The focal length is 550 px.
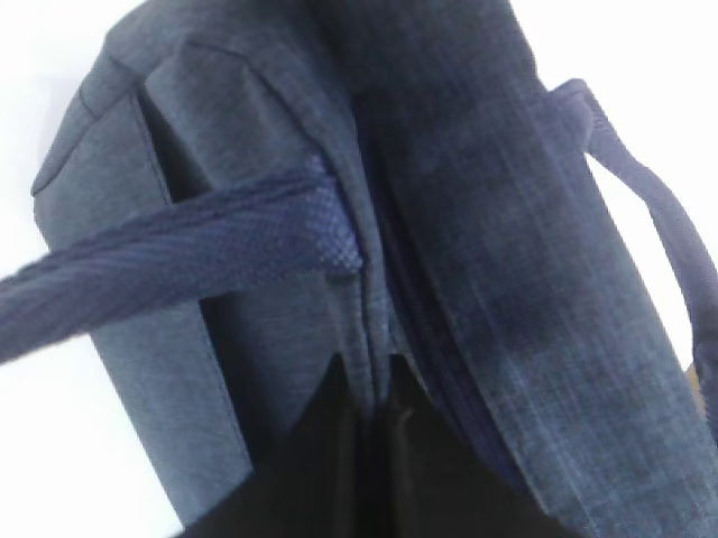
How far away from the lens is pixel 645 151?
38.9cm

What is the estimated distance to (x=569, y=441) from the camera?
0.123 m

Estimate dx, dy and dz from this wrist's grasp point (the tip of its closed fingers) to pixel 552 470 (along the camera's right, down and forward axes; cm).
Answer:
(4.0, 1.3, 0.4)

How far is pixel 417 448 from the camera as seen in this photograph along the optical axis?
8.1 cm

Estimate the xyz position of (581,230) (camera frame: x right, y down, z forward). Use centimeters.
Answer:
(4.6, -0.4, 11.4)

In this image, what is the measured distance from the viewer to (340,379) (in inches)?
4.06

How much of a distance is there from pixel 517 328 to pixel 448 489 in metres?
0.054

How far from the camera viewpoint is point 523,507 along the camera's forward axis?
0.067m

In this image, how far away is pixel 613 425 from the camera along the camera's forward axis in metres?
0.122

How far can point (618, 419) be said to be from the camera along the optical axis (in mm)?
122

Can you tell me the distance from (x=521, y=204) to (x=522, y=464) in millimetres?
58

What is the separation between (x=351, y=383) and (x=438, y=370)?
28mm

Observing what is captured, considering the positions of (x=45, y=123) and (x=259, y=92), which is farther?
(x=45, y=123)

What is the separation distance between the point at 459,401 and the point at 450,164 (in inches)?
2.04

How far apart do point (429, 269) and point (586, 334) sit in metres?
0.036

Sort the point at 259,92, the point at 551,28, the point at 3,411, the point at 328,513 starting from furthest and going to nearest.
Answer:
the point at 551,28 → the point at 3,411 → the point at 259,92 → the point at 328,513

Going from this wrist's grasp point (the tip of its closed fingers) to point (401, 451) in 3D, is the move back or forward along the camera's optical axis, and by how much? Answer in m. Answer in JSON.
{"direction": "back", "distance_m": 0.040}

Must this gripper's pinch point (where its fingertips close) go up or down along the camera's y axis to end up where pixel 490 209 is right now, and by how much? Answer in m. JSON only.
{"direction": "up", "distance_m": 0.044}

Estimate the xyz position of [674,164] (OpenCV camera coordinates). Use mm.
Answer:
(228, -63, 401)

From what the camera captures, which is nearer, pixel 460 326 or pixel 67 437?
pixel 460 326

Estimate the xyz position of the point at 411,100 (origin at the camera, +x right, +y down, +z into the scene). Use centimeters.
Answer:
(1.1, -3.0, 11.1)

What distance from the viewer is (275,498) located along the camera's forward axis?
0.069m

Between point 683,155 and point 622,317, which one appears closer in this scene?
point 622,317

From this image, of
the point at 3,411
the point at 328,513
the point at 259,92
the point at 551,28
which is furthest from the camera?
the point at 551,28

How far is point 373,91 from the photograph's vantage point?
11.3cm

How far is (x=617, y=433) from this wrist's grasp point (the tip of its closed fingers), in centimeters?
5.4

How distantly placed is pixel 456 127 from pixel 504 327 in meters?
0.044
